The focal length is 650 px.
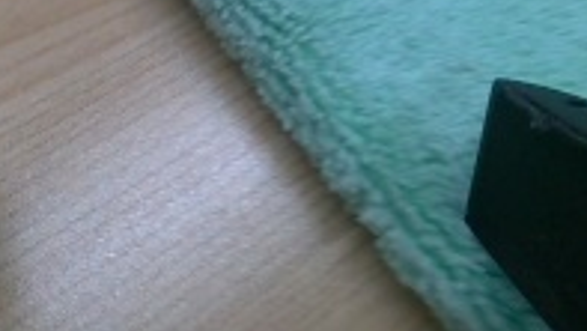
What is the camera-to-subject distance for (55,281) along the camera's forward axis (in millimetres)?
105

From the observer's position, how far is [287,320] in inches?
4.33

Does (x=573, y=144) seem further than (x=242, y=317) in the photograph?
No

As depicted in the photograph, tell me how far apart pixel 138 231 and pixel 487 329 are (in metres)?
0.06

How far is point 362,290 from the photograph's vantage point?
0.11 m

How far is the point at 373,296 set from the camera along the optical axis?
0.11 metres

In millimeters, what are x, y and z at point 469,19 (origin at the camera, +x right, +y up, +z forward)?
(30, 25, 118)

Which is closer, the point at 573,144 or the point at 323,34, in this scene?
the point at 573,144

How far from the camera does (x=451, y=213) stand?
102mm

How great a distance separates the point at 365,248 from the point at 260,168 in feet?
0.07

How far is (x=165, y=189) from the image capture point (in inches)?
4.48

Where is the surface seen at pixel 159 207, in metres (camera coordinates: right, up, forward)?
(-0.024, -0.007, 0.112)

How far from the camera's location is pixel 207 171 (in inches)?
4.58

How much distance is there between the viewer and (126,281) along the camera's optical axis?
0.11 meters

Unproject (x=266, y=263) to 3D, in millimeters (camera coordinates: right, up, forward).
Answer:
(-5, -17, 112)

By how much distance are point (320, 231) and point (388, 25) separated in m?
0.04

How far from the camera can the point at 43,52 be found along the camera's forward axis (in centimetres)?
11.9

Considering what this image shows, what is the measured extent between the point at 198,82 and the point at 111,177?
0.082ft

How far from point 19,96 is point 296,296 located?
62mm

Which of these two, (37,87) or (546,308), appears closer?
(546,308)

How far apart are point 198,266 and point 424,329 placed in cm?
3.8
